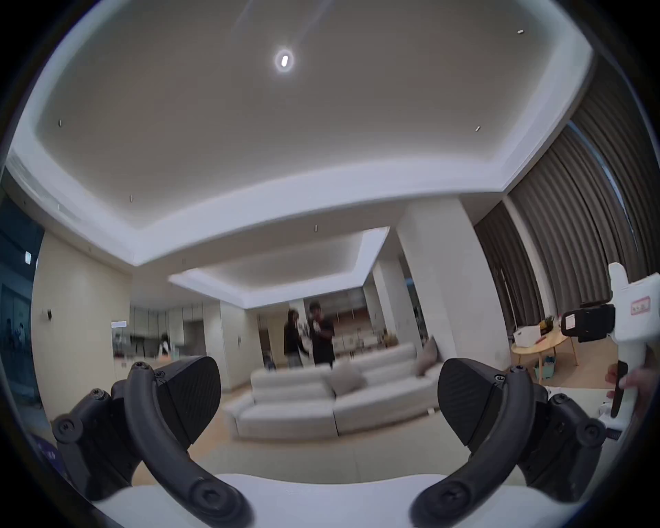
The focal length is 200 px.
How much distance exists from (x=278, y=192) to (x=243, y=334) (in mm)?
5033

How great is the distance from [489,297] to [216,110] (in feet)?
10.649

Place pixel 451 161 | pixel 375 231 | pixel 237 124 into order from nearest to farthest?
1. pixel 237 124
2. pixel 451 161
3. pixel 375 231

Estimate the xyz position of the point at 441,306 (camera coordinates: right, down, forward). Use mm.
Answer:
(1183, 437, 1826)

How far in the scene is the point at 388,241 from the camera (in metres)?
3.223

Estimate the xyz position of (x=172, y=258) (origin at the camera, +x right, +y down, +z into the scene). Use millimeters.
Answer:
(-2170, -86, 2107)

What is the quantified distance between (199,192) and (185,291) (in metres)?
2.728

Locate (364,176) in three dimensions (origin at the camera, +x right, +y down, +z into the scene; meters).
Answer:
(0.407, -1.055, 2.145)

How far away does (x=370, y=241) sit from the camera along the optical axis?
11.792ft

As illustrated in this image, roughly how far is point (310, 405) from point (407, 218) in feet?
8.450

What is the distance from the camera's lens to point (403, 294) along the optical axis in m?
3.876

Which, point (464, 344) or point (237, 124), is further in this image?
point (464, 344)

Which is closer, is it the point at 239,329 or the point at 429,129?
the point at 429,129

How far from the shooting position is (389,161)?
79.29 inches

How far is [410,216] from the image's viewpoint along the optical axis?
7.197 ft

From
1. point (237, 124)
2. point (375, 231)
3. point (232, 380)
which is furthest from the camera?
point (232, 380)

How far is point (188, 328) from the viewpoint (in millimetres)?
4541

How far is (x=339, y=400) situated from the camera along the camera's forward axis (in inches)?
75.40

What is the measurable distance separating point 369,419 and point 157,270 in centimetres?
353.5

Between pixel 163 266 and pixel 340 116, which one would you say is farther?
pixel 163 266

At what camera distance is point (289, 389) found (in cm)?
221.2

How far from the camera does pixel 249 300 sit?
5862 millimetres

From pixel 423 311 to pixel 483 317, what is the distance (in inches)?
31.20
